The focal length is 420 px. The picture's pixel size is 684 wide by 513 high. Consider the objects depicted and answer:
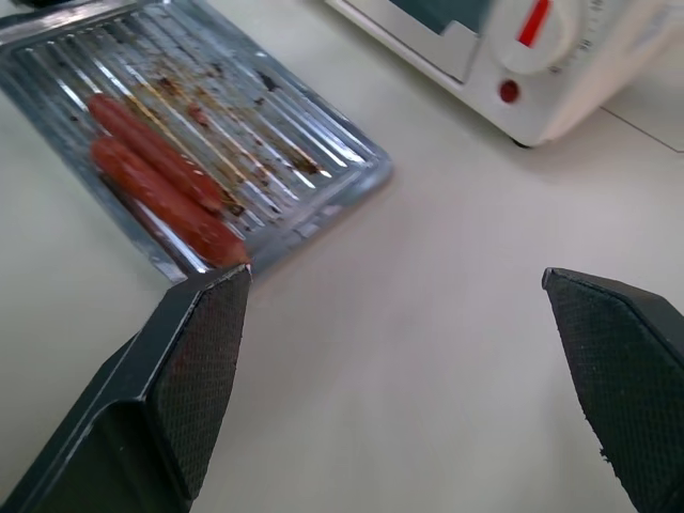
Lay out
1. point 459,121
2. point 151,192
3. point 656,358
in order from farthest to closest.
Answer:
point 459,121 > point 151,192 > point 656,358

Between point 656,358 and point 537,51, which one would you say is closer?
point 656,358

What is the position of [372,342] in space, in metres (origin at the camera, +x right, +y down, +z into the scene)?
(0.016, 0.038, 0.188)

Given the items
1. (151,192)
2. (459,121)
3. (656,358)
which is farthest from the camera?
(459,121)

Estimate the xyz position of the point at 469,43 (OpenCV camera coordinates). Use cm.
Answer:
(7.2, -11.5, 22.5)

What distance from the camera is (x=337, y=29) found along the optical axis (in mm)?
321

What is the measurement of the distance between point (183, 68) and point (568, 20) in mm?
215

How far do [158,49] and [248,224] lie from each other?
149 mm

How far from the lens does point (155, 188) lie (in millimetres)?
200

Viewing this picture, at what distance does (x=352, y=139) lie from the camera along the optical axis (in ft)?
0.840

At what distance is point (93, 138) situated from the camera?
0.221 metres

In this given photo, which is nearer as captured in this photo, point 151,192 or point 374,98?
point 151,192

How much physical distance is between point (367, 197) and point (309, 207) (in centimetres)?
3.4

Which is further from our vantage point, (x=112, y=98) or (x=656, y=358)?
(x=112, y=98)

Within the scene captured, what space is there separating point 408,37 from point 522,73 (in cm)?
7.7

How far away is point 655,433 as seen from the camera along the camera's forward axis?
0.210 feet

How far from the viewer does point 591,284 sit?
0.083 m

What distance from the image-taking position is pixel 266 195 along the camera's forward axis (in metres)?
0.226

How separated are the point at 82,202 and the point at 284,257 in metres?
0.102

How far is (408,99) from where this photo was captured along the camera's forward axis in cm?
28.8

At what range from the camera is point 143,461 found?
2.38 inches

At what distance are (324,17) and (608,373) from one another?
0.330 metres

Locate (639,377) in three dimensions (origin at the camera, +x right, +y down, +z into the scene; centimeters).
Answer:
(4.9, 2.0, 6.7)
